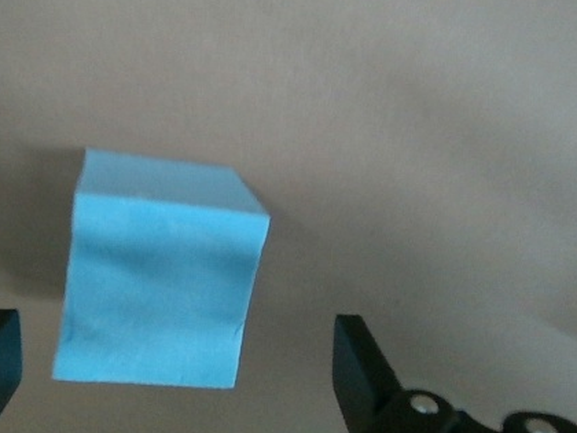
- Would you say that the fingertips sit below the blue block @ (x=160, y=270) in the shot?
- Yes.
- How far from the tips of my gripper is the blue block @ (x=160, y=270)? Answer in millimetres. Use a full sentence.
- From the end effector fingertips to the blue block @ (x=160, y=270) it is 28 millimeters.
